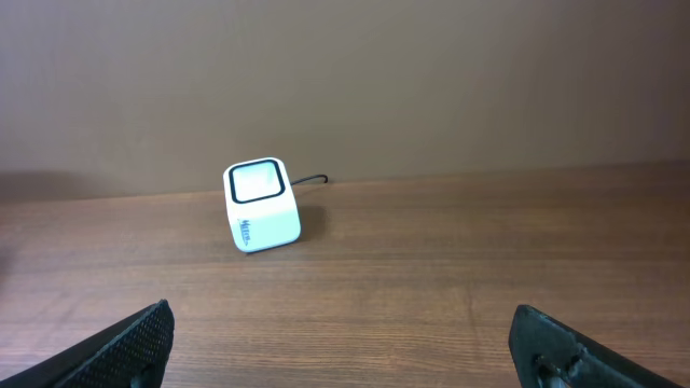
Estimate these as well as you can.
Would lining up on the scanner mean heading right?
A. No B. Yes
A. No
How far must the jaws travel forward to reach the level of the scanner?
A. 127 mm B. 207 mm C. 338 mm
C. 338 mm
